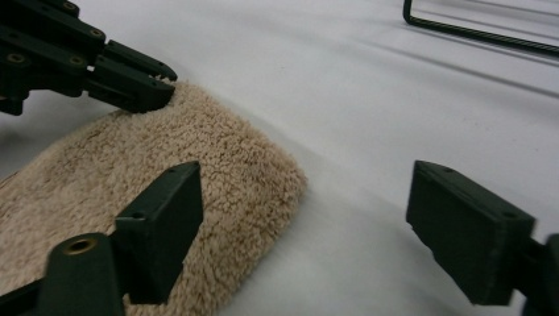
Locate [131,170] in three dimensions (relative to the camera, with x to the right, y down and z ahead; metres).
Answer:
(-0.070, 0.006, 0.135)

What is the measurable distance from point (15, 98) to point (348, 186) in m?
0.16

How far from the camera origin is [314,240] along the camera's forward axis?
12.2 centimetres

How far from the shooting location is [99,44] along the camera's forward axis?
0.512ft

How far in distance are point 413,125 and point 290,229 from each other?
3.12 inches

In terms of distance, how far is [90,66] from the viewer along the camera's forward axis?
0.519ft

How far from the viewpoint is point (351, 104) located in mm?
154

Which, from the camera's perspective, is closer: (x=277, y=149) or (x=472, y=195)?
(x=472, y=195)

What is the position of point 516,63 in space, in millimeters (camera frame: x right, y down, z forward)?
(121, -48, 145)

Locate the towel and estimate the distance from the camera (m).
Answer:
[218, 152], 0.132 m

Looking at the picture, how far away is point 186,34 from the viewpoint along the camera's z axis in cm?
22.1

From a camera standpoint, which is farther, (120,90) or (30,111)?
(30,111)

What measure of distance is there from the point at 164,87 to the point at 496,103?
0.560ft

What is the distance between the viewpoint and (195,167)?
0.09 meters

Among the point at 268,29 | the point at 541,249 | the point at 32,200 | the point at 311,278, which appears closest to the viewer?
the point at 541,249

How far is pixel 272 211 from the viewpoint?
108 millimetres

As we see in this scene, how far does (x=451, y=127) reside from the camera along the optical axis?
0.14m

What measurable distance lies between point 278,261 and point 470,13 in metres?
0.18
